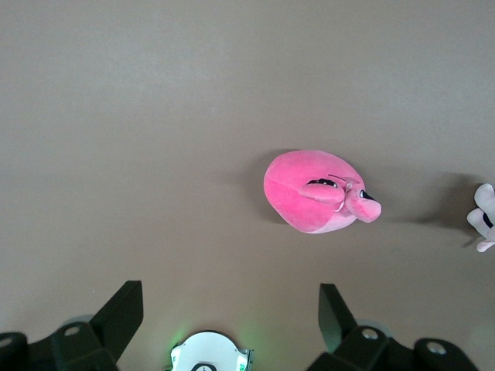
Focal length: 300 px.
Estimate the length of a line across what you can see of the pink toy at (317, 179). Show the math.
True size ≈ 14.5 cm
Opposite edges: (311, 150), (330, 230)
Size in the image = √((330 − 311)² + (230 − 150)²) = 82 px
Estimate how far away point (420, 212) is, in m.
0.61
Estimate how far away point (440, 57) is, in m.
0.54
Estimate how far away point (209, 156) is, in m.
0.60
